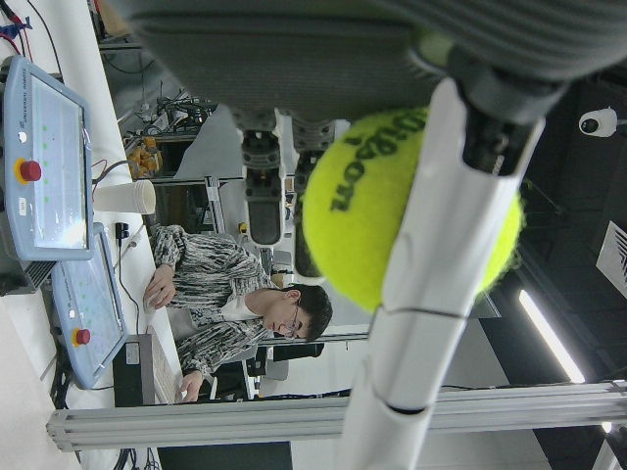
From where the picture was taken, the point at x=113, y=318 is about 103 cm away.
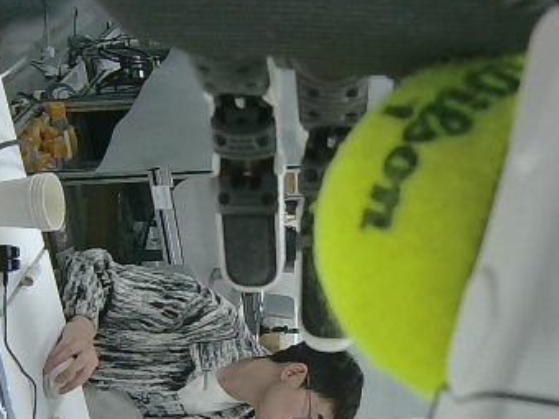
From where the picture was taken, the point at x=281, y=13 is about 10 cm away.
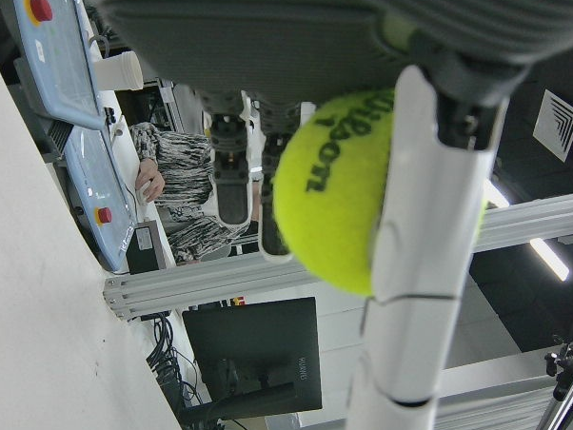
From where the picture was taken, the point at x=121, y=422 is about 63 cm away.
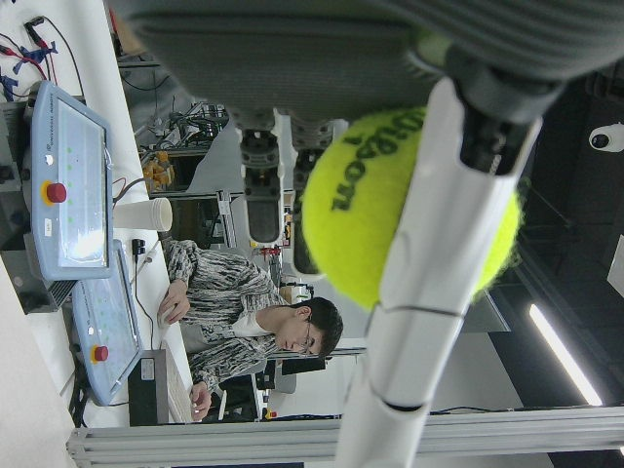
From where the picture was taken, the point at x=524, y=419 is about 68 cm away.
